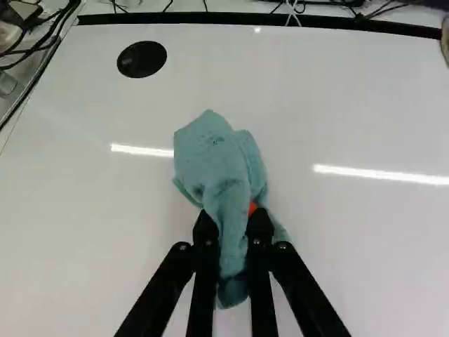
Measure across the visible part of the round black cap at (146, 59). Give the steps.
Actual size: about 8.7 cm
Endpoints: (117, 59), (166, 59)
Size in the image = 166 - 117 = 49 px
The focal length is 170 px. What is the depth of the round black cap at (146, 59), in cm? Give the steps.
Depth = focal length * actual size / size in the image = 170 * 8.7 / 49 = 30.2 cm
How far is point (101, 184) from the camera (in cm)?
21.6
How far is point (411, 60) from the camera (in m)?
0.27
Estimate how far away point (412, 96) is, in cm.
24.4
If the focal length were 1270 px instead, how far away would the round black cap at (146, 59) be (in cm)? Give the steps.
Depth = focal length * actual size / size in the image = 1270 * 8.7 / 49 = 225.5 cm
